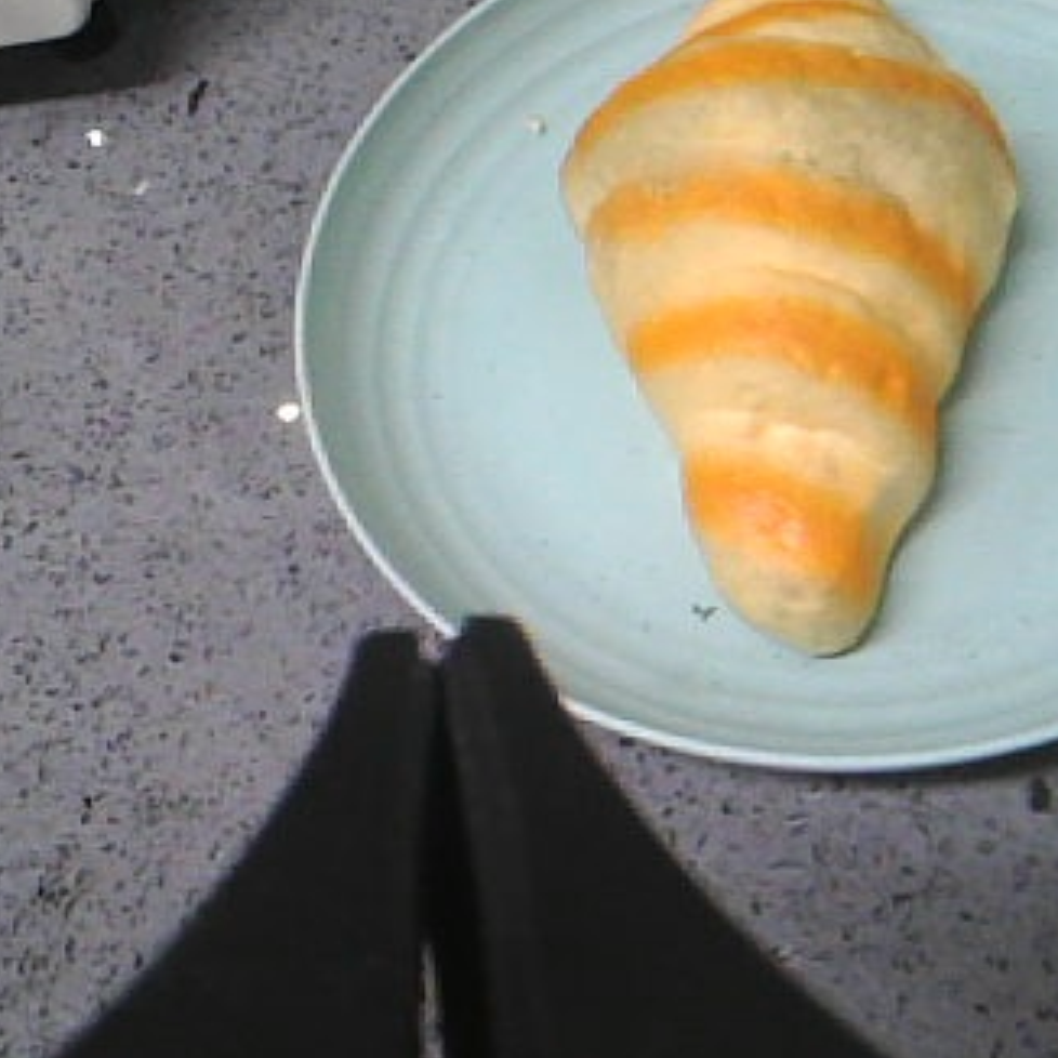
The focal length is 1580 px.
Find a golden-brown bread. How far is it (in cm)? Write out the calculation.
Pixel: (787, 193)
Edge pixels: (638, 372), (1009, 217)
Apparent size = sqrt((1009 - 638)^2 + (372 - 217)^2) = 402 px
Real size: about 7.4 cm
Depth = focal length * real size / apparent size = 1580 * 7.4 / 402 = 29.1 cm
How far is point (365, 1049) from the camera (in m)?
0.065
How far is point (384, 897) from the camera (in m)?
0.078
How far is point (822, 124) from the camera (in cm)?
28.5
